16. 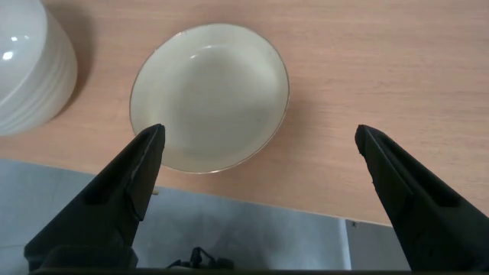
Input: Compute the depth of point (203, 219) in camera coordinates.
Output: approx. 0.962 meters
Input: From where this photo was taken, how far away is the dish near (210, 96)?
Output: approx. 0.231 meters
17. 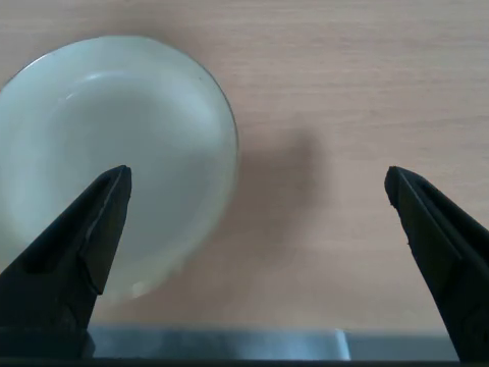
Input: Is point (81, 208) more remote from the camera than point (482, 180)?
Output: no
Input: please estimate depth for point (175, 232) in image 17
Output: approx. 0.169 meters
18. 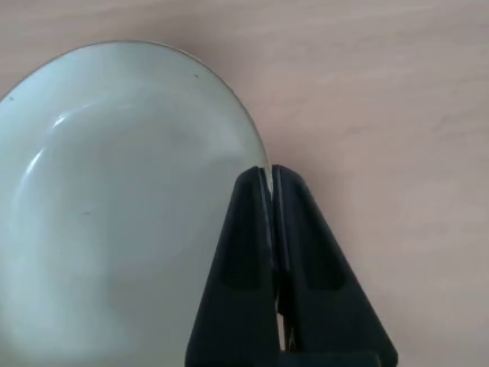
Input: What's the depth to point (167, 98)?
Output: approx. 0.158 meters
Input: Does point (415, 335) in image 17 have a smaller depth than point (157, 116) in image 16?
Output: yes
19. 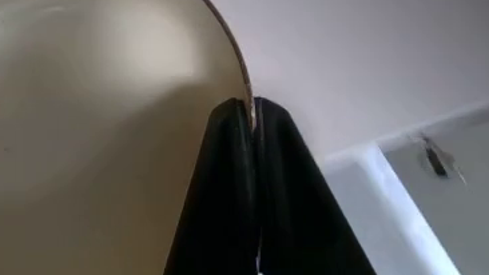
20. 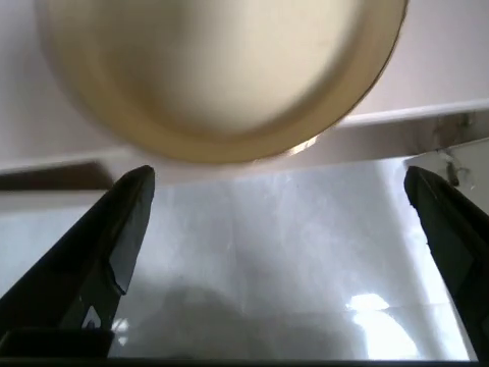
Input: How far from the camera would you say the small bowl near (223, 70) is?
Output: approx. 0.152 meters
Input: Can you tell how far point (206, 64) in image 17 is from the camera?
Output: approx. 0.204 meters
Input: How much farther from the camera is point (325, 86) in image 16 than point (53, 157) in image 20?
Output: 0.056 meters
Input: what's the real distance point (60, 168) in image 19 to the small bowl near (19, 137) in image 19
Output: approx. 0.018 meters
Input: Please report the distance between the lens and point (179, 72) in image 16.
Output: approx. 0.245 meters
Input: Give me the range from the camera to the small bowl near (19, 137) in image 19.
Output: approx. 0.144 meters
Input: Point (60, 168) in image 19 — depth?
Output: approx. 0.144 meters
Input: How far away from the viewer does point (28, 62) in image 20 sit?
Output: approx. 0.168 meters
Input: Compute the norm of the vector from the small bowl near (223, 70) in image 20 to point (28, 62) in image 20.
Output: approx. 0.098 meters
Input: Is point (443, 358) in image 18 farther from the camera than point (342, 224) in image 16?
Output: no
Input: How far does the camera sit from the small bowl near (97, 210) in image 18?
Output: approx. 0.162 meters
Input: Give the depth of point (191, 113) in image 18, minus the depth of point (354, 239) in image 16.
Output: -0.522 meters
